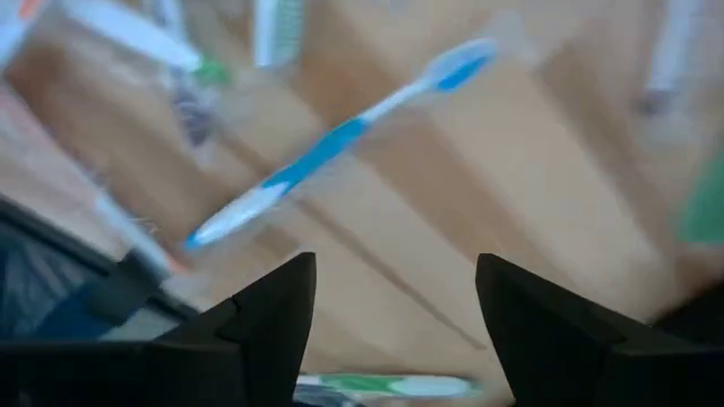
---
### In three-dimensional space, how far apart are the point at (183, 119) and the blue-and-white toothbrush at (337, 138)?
The Euclidean distance from the point at (183, 119) to the blue-and-white toothbrush at (337, 138) measures 7.4 cm.

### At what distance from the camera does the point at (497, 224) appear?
The distance between the lens and the point at (497, 224) is 21.8 cm.

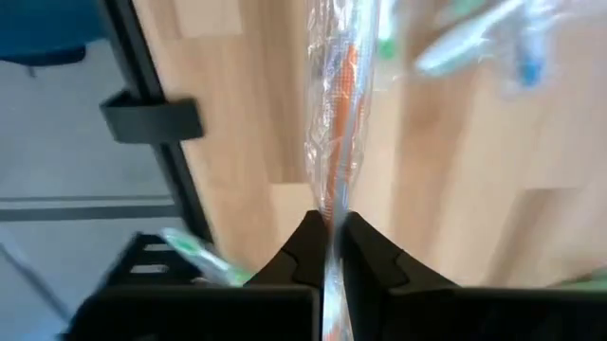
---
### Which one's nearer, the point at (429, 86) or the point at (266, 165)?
Of the point at (429, 86) and the point at (266, 165), the lower depth value goes to the point at (429, 86).

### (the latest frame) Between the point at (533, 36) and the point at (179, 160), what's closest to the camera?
Between the point at (533, 36) and the point at (179, 160), the one more in the foreground is the point at (533, 36).

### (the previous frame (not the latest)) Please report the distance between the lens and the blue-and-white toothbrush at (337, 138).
The image puts the blue-and-white toothbrush at (337, 138) at a depth of 18.2 cm.

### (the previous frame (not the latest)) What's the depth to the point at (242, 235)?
The distance from the camera to the point at (242, 235) is 20.8 cm.

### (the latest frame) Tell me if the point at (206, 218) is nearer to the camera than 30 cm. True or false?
true

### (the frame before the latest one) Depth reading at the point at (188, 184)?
The point at (188, 184) sits 19.2 cm from the camera.

